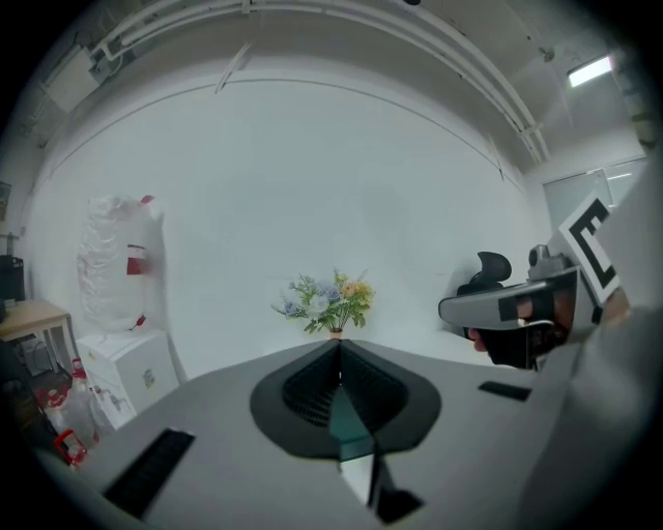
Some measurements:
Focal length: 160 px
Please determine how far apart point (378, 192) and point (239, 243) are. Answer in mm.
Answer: approx. 605 mm
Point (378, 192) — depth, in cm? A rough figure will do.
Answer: approx. 64 cm
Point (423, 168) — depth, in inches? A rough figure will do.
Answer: approx. 28 in
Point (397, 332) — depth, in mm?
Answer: approx. 656 mm
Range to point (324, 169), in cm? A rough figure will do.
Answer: approx. 59 cm
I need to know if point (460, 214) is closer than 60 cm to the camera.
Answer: no
